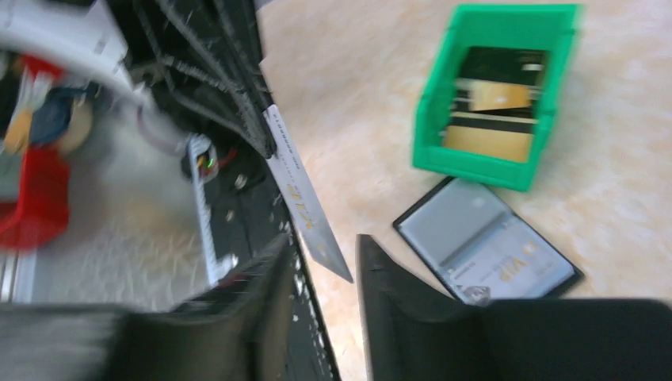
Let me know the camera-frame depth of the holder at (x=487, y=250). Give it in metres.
That's 0.336 m.
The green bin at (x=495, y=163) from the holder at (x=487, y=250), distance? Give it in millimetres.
Somewhere around 86 mm.
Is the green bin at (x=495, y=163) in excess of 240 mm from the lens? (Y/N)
Y
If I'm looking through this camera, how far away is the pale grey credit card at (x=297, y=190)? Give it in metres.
0.161 m or so.
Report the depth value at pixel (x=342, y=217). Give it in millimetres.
I'd say 419 mm.
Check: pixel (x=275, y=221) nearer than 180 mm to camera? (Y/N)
N
